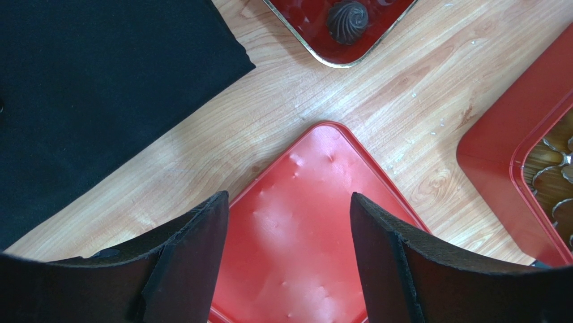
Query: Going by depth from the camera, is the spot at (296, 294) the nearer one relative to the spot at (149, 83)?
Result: Nope.
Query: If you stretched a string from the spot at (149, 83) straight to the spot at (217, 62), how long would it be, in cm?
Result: 4.6 cm.
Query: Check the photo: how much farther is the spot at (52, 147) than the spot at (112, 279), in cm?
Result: 12.9 cm.
